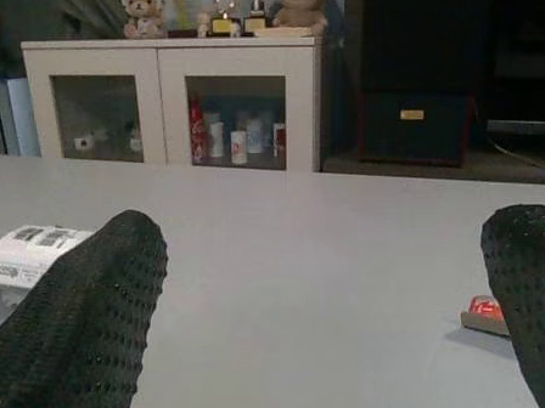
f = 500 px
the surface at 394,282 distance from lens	16.2 inches
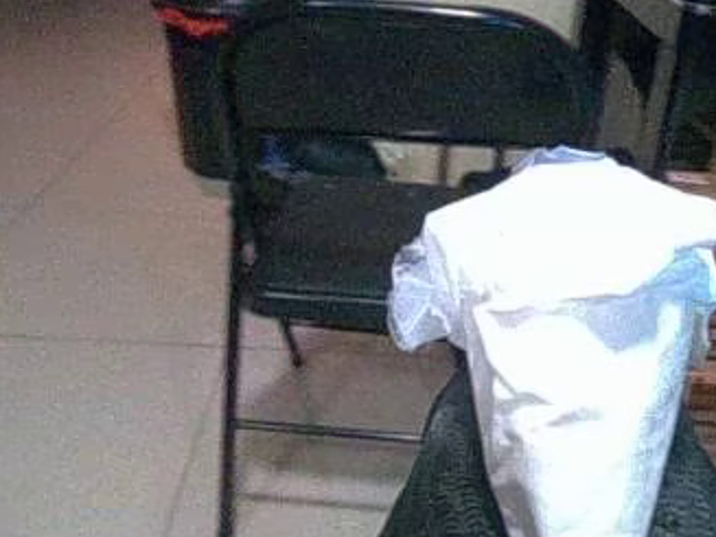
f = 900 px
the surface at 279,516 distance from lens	46.7 inches
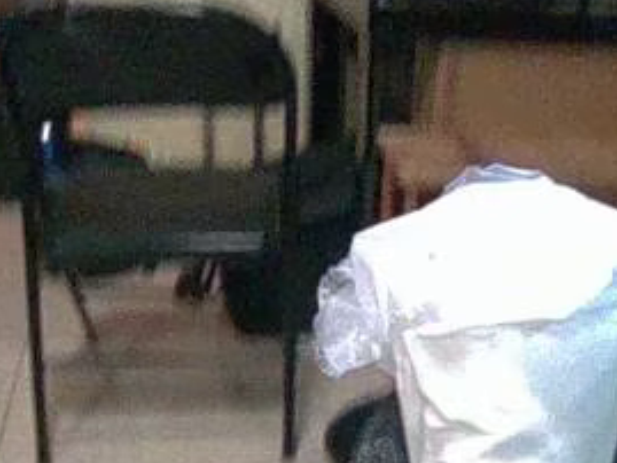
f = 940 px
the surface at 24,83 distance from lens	50.2 inches
